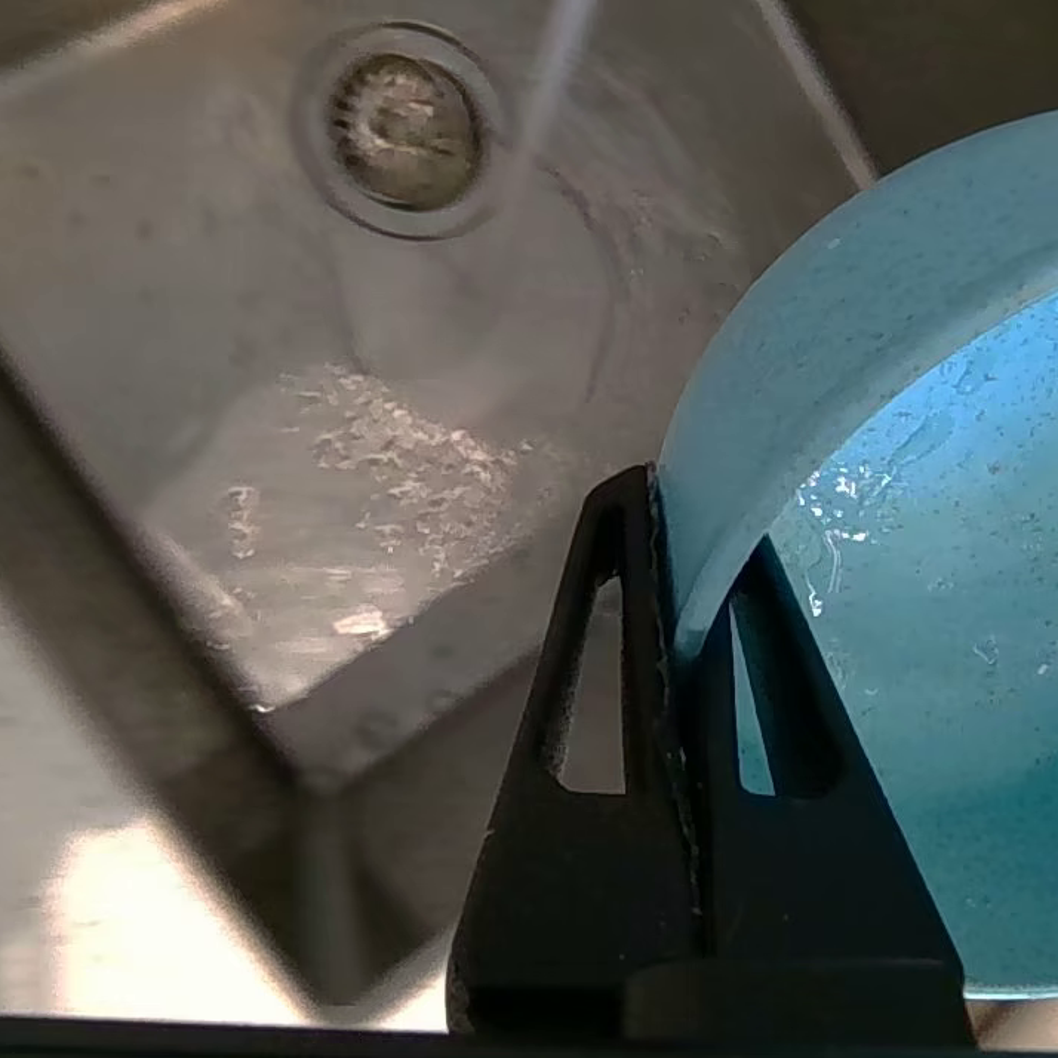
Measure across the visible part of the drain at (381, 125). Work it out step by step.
Actual span ≈ 10.0 cm
Edges: (300, 112), (490, 144)
Span in pixels = sqrt((490 - 300)^2 + (144 - 112)^2) = 193 px
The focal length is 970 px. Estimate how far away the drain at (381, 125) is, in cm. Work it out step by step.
Distance = focal length * actual span / span in pixels = 970 * 10.0 / 193 = 50.3 cm
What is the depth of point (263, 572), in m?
0.481
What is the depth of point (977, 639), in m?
0.167
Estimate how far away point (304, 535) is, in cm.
49.0
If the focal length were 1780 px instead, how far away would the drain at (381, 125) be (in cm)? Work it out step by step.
Distance = focal length * actual span / span in pixels = 1780 * 10.0 / 193 = 92.2 cm
